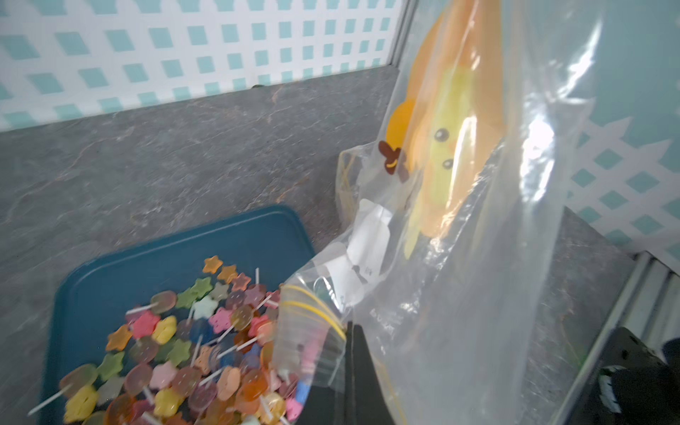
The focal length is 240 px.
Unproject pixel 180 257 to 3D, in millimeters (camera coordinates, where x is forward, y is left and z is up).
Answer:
(299, 205, -61)

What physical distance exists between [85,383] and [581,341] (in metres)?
0.58

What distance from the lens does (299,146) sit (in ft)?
1.51

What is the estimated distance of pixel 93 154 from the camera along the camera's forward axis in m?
0.37

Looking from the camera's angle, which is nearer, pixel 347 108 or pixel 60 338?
pixel 60 338

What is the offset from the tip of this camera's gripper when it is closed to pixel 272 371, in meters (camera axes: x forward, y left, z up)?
(0.145, 0.072, -0.107)

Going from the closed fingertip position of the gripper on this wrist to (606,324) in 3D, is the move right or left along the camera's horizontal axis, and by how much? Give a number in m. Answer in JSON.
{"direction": "right", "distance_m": 0.393}

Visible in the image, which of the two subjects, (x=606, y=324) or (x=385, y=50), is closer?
(x=606, y=324)

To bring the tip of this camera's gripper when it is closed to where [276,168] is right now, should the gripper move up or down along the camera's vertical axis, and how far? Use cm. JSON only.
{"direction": "up", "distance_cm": 11.1}

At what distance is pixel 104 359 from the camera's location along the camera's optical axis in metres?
0.23

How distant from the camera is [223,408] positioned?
0.22m

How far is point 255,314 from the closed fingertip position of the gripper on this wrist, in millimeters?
211

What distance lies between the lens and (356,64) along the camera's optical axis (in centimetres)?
70.6

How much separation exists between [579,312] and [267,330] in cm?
45.2

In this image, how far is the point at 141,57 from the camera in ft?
1.40

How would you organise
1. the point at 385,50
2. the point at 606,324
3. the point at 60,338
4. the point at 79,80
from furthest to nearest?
the point at 385,50, the point at 79,80, the point at 606,324, the point at 60,338

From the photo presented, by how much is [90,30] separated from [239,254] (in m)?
0.41

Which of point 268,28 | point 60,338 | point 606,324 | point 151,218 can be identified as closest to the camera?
point 60,338

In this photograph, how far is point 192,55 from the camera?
46.9cm

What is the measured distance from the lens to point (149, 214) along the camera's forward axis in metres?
0.33

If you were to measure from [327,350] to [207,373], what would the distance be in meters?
0.23

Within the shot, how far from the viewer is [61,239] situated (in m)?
0.29

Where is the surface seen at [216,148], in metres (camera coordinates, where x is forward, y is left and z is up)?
(0.419, 0.224, 0.093)

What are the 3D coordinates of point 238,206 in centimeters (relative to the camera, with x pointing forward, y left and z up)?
(36.1, 15.9, -0.2)

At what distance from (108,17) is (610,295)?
2.977ft

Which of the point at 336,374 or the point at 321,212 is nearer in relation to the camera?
the point at 336,374

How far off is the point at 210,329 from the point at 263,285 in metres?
0.07
